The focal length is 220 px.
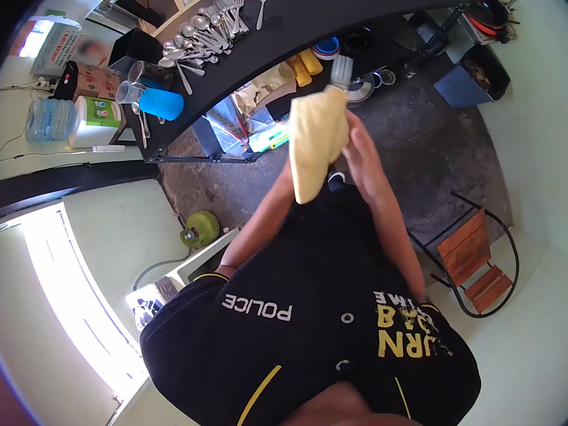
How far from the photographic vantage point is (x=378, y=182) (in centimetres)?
31.8

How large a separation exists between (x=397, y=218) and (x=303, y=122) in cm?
22.7

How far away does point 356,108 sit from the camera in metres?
1.298

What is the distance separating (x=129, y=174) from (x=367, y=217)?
174.1cm

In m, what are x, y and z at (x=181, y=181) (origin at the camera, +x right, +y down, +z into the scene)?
(-0.877, -0.265, 1.708)

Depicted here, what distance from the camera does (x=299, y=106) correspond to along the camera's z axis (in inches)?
11.48

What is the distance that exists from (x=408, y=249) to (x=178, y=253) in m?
1.407

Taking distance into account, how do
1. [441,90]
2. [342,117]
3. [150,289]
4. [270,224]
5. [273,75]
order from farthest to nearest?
1. [441,90]
2. [150,289]
3. [273,75]
4. [270,224]
5. [342,117]

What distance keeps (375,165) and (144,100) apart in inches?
20.30

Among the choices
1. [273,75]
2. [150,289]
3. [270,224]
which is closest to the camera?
[270,224]

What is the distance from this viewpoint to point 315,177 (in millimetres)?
316

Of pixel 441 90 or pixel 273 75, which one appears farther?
pixel 441 90

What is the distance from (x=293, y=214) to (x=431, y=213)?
1.385 m

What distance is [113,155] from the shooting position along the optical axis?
1192 millimetres

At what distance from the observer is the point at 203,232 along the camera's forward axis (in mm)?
1457

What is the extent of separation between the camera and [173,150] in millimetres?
1588

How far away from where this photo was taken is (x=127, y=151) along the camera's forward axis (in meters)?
1.192

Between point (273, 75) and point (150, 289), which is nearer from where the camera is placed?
point (273, 75)

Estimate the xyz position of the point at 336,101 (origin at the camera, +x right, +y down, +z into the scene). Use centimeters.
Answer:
(7.0, -15.6, 27.1)

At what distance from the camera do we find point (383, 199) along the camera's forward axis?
13.19 inches

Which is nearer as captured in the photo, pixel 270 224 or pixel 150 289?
pixel 270 224

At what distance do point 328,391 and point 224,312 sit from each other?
0.135 meters

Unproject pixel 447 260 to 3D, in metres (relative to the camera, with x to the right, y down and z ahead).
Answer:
(0.959, 0.287, 1.008)
